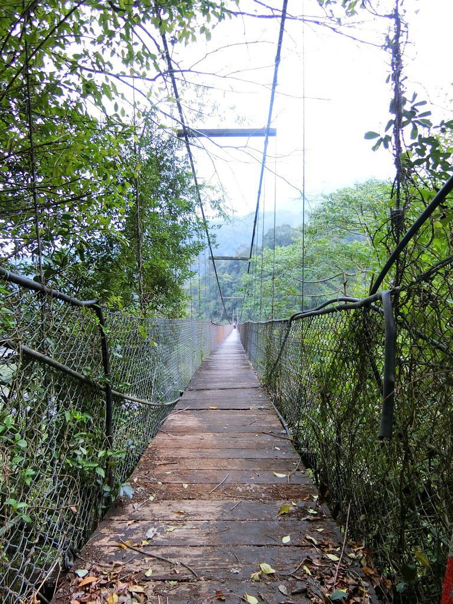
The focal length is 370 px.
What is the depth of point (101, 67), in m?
2.36
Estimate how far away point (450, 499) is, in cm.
122.3
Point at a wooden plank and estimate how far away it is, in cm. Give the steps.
Position in the image: (214, 511)
Edge pixels: (107, 514), (321, 511)
Size in the image = sqrt((321 - 107)^2 + (514 - 511)^2) = 214 px
Physical size: about 122.0 cm
Depth = focal length * physical size / size in the image = 370 * 122.0 / 214 = 210.9 cm
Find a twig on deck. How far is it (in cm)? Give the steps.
Position in the image: (343, 545)
Edge pixels: (334, 588), (350, 502)
Size in the image = sqrt((350 - 334)^2 + (588 - 502)^2) = 87 px
Physical size: about 41.3 cm
Depth = focal length * physical size / size in the image = 370 * 41.3 / 87 = 175.6 cm
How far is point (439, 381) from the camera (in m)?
1.29
